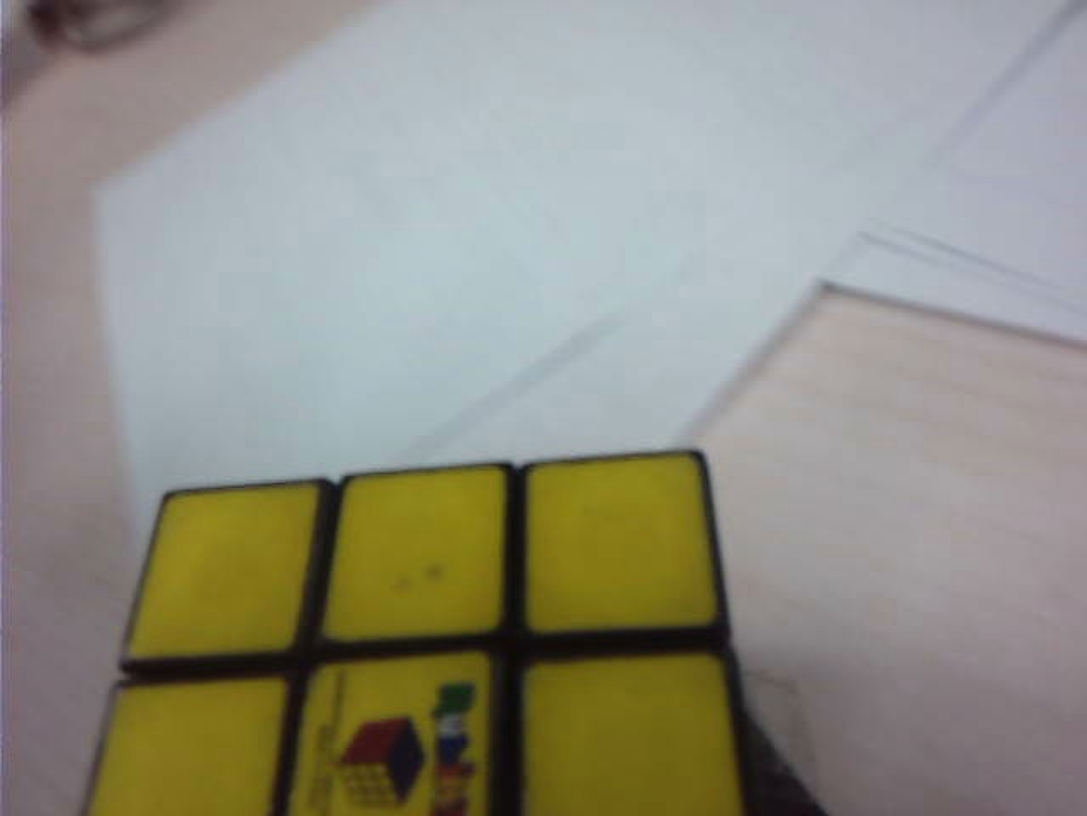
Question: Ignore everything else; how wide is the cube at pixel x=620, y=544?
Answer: 0.7 inches

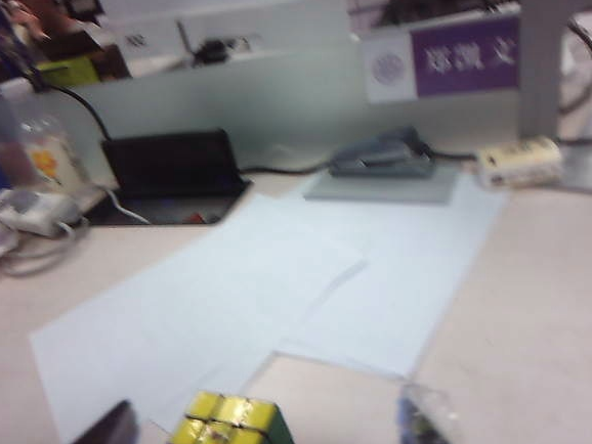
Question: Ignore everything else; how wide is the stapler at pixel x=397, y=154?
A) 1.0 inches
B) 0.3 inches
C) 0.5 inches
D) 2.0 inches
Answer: D) 2.0 inches

